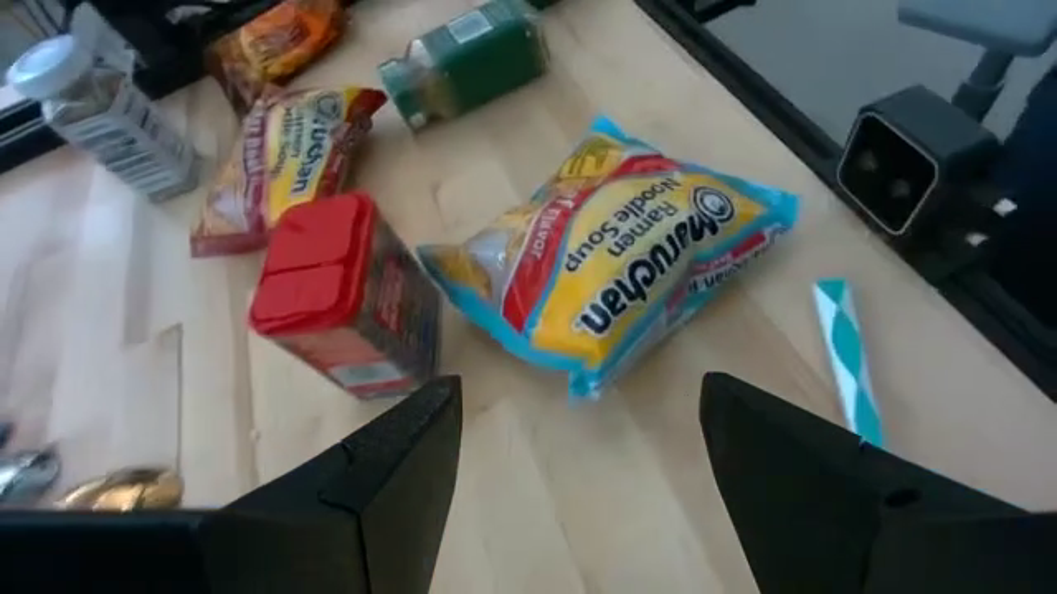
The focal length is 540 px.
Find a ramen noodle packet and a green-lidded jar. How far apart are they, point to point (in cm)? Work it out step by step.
Ramen noodle packet: at (592, 269), depth ≈ 20.7 cm
Green-lidded jar: at (479, 56), depth ≈ 33.8 cm
Gap in the image plane ≈ 15.4 cm
Depth gap = 33.8 − 20.7 = 13.1 cm
Straight-line distance = √(gap in the image plane² + depth gap²) = √(15.4² + 13.1²) = 20.2 cm
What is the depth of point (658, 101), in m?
0.33
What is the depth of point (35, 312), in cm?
36.9
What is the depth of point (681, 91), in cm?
32.9
